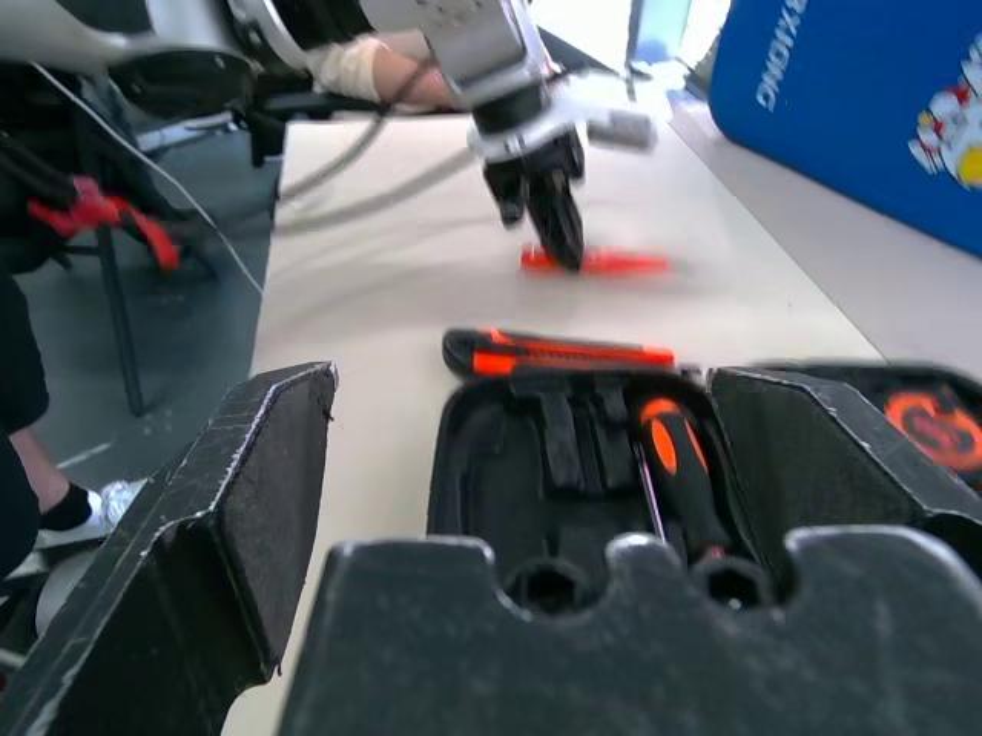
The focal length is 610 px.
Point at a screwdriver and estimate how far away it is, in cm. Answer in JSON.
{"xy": [672, 453], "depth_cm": 28.6}
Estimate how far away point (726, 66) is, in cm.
57.1
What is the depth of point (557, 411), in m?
0.30
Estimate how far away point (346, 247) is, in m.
0.45
